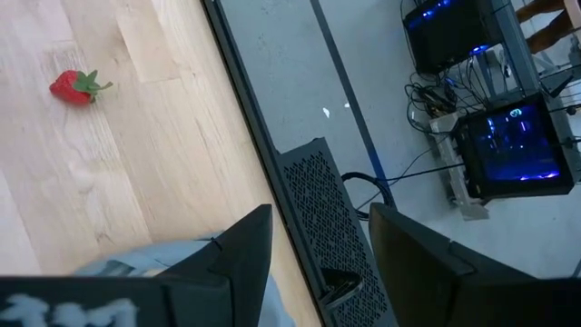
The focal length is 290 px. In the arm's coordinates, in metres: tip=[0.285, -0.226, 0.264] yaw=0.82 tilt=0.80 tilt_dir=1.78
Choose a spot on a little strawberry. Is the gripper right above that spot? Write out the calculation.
Little strawberry: pixel (75, 89)
Going straight down, the gripper lands at: (178, 235)
Offset right in the picture: about -0.117 m
Offset up in the picture: about 0.137 m
Picture right, in the arm's axes = (cos(yaw), sin(yaw)) = (cos(0.82), sin(0.82)) = (0.682, 0.731)
Picture up, in the arm's axes = (-sin(yaw), cos(yaw)) = (-0.731, 0.682)
Move = offset right * picture right + offset up * picture up = -0.117 * (0.682, 0.731) + 0.137 * (-0.731, 0.682) = (-0.180, 0.008) m
New position = tip + move = (0.285, -0.226) + (-0.180, 0.008) = (0.105, -0.218) m
Length of the move = sqrt((-0.180)^2 + 0.008^2) = 0.180 m
Lined up (within 0.02 m)? 0.180 >= 0.02, so no
